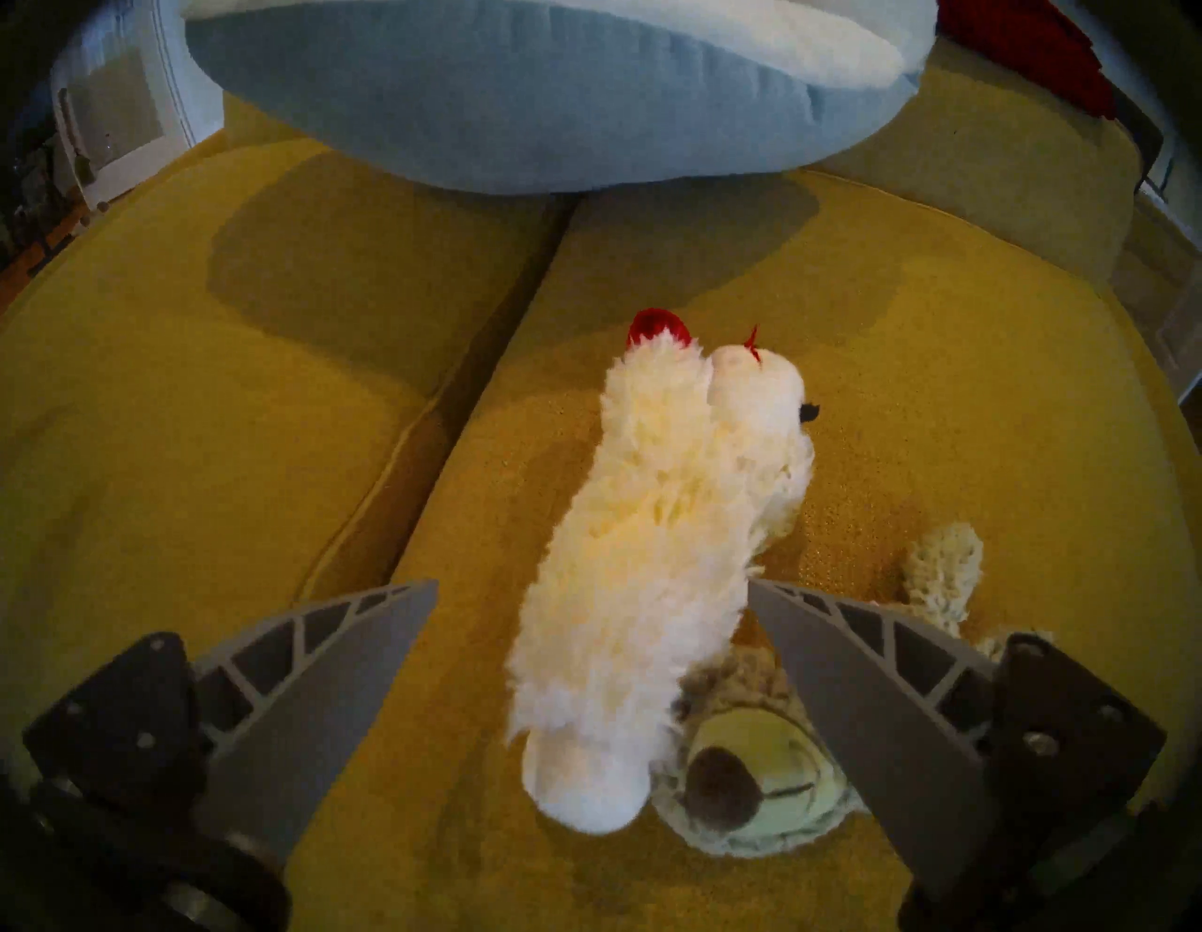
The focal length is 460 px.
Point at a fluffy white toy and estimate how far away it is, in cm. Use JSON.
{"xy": [651, 534], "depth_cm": 11.5}
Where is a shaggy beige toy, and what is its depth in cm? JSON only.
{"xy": [749, 780], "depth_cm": 9.2}
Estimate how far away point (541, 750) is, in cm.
9.1
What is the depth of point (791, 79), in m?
0.17
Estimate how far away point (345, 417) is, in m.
0.23
